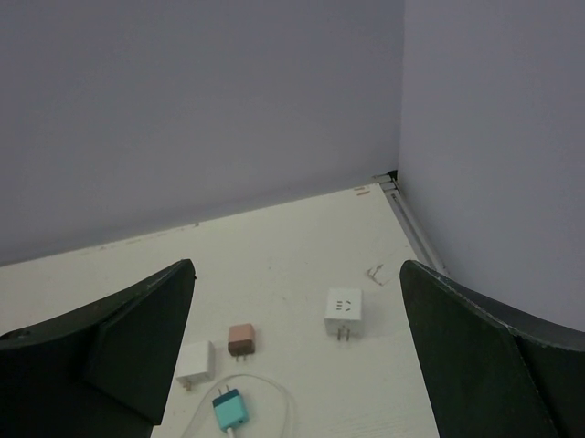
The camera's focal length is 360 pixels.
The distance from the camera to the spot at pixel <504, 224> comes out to 483 millimetres.
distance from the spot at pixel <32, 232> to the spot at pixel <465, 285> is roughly 968 millimetres
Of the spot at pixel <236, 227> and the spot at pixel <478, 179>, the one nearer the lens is the spot at pixel <478, 179>.
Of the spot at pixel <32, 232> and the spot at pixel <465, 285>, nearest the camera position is the spot at pixel <465, 285>.
